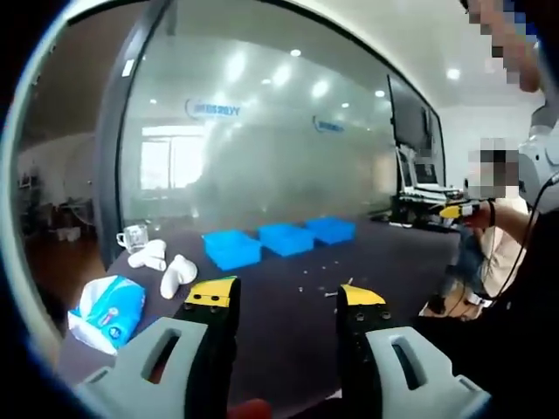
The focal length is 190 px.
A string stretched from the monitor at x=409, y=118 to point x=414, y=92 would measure 1.876 m.
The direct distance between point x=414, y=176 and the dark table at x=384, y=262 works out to 1.127 m.
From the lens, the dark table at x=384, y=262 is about 0.418 m away.
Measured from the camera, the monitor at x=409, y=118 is 0.808 m away.
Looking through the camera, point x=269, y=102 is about 0.794 m away.
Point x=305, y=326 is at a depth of 0.227 m.
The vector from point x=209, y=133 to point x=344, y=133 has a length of 0.791 m.
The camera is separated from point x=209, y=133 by 0.682 m.
